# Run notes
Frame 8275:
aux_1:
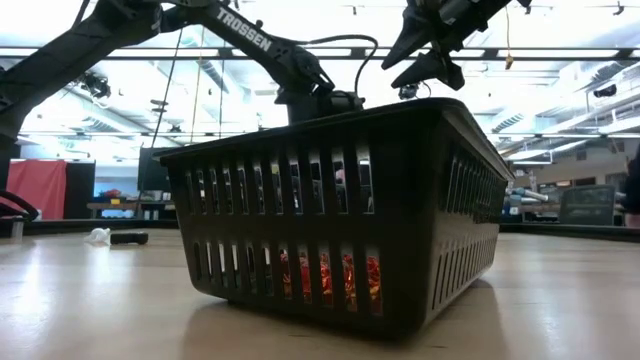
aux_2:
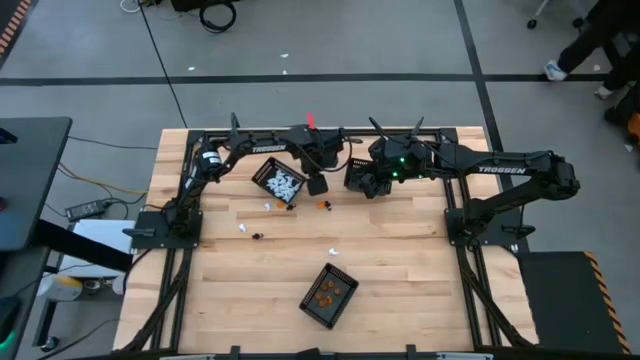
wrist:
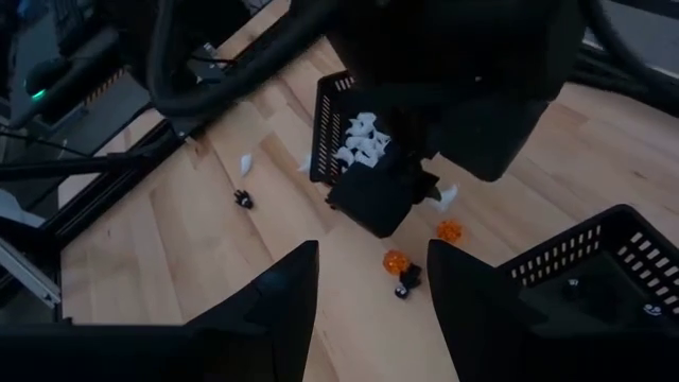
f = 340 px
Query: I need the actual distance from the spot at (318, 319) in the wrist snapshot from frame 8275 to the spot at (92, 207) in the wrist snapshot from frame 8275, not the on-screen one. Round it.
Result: 48 centimeters.
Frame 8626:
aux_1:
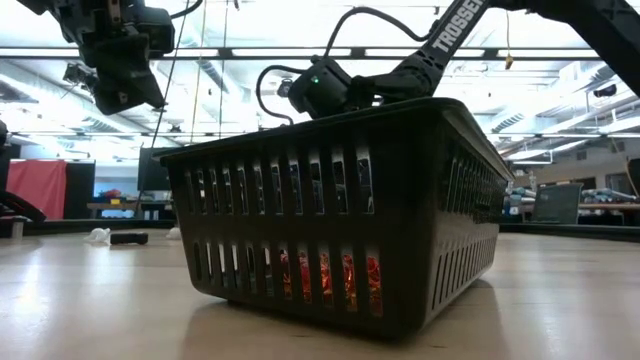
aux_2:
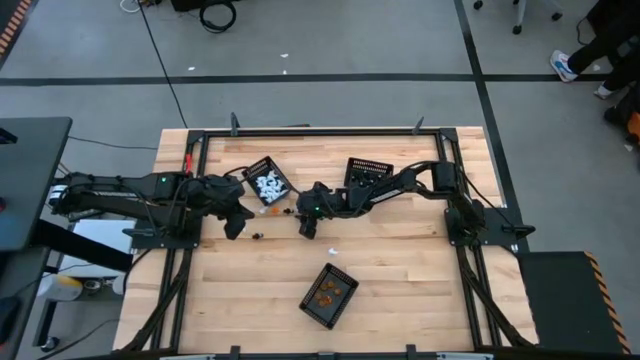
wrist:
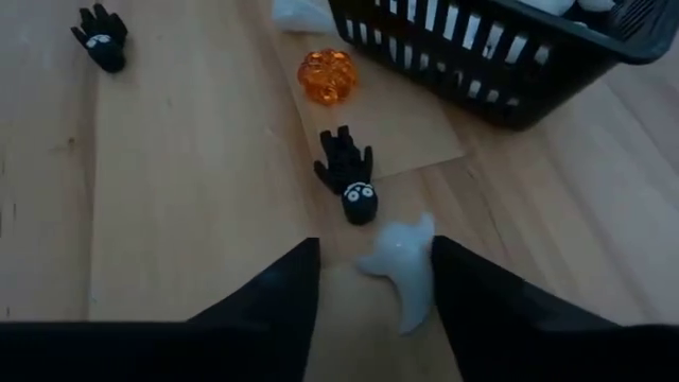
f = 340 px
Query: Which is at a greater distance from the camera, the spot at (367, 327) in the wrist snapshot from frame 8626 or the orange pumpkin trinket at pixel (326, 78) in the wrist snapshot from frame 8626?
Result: The orange pumpkin trinket at pixel (326, 78) in the wrist snapshot from frame 8626.
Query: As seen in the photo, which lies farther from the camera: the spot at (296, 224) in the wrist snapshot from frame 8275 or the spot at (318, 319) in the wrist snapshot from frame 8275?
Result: The spot at (296, 224) in the wrist snapshot from frame 8275.
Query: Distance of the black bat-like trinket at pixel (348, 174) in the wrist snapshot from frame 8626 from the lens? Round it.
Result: 11 centimeters.
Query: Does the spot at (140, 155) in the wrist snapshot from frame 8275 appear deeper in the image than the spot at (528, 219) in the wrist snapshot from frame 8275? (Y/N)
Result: Y.
